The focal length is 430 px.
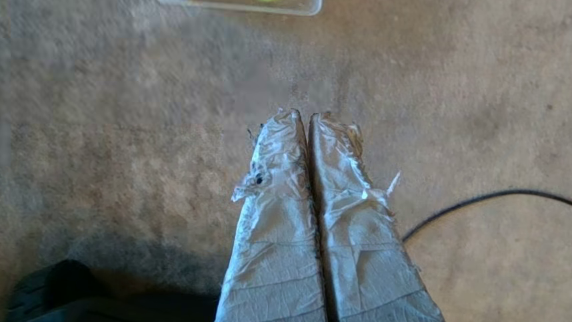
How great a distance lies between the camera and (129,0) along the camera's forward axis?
525 millimetres

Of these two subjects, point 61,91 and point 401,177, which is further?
point 401,177

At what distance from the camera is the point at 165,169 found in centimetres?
58.6

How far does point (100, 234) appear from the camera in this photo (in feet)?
1.985

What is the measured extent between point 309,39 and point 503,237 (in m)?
0.411

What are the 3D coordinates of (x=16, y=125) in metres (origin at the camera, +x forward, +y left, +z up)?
(0.556, 0.362, 0.047)

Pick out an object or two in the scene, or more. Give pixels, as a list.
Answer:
- black cable (567, 201)

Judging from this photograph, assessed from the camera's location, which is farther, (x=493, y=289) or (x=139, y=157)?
(x=493, y=289)

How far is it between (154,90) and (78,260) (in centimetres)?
27.7

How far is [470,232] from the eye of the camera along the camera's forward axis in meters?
0.644

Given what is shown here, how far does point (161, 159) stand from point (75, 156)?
0.381 ft

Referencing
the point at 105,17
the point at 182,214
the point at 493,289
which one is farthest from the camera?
the point at 493,289

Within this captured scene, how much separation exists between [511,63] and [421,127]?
5.68 inches

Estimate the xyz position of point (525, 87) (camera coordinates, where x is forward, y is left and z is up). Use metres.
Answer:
(0.592, -0.324, 0.099)

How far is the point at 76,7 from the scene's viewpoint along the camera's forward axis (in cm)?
52.3

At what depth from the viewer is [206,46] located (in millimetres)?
547

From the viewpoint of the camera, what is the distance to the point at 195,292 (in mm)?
638

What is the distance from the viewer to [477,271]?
2.172 feet
